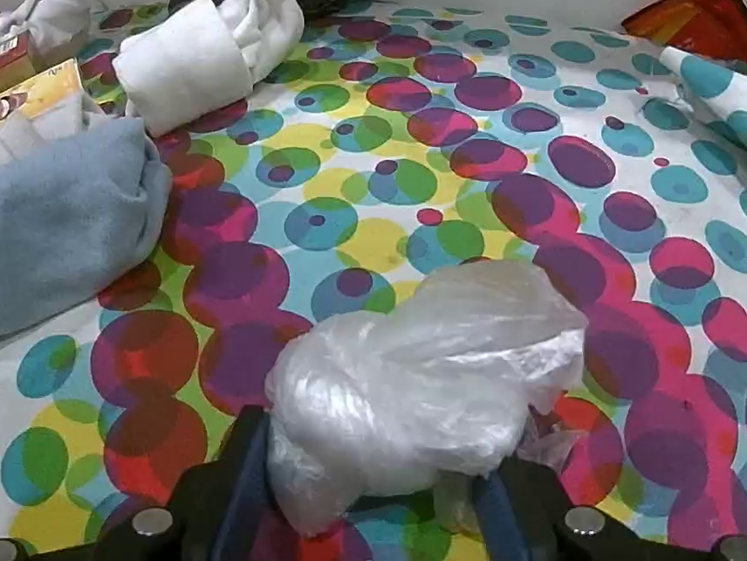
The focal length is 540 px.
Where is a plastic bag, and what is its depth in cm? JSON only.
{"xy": [426, 371], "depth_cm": 9.3}
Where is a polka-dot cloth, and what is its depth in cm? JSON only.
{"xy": [635, 214], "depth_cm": 17.4}
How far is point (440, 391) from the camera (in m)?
0.091
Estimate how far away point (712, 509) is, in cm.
10.7
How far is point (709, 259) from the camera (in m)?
0.159
